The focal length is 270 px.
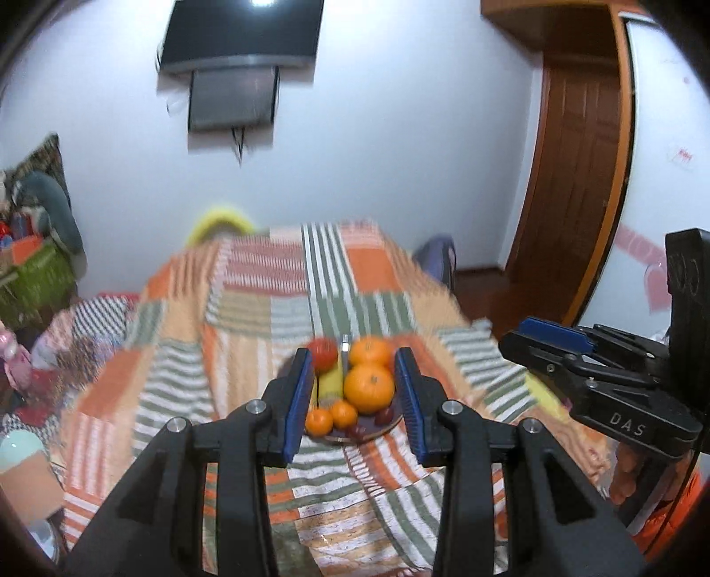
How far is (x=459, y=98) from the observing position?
1294 mm

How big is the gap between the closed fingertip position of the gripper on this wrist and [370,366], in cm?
22.8

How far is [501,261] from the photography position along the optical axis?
2138 mm

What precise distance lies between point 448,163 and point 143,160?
5.556 feet

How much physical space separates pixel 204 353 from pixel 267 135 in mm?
1098

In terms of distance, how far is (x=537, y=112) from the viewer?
1.442 meters

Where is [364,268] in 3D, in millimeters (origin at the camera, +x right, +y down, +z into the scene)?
(19, -44, 653)

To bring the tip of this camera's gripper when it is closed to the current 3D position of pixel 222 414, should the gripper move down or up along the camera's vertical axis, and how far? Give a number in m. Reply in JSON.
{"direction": "down", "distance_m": 0.127}

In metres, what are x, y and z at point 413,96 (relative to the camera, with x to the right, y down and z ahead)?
(0.311, -1.039, 1.213)

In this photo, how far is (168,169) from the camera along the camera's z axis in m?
0.965

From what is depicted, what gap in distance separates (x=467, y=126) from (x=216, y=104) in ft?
4.718

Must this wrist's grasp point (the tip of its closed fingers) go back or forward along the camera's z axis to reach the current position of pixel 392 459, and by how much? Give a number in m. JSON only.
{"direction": "forward", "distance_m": 0.150}

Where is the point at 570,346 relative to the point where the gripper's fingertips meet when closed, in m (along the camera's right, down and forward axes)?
(0.147, 0.006, 0.010)

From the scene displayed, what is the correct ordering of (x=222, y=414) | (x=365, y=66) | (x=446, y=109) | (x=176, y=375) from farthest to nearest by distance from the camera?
1. (x=446, y=109)
2. (x=365, y=66)
3. (x=176, y=375)
4. (x=222, y=414)

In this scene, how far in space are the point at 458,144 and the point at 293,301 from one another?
1.516m

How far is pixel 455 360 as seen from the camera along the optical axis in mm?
436

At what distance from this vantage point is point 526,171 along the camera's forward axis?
5.647 ft

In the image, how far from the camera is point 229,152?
105.2cm

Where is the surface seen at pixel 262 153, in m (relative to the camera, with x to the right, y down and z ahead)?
(-0.441, -0.622, 1.120)

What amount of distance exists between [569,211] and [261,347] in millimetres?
2058

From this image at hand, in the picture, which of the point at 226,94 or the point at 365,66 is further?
the point at 365,66

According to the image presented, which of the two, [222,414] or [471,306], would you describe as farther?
[471,306]

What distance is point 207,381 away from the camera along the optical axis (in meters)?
0.333

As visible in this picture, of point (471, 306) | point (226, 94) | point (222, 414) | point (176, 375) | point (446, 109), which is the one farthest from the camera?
point (471, 306)

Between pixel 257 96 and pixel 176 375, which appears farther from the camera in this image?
pixel 257 96

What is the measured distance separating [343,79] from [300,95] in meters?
0.230

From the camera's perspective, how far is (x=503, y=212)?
1913 mm
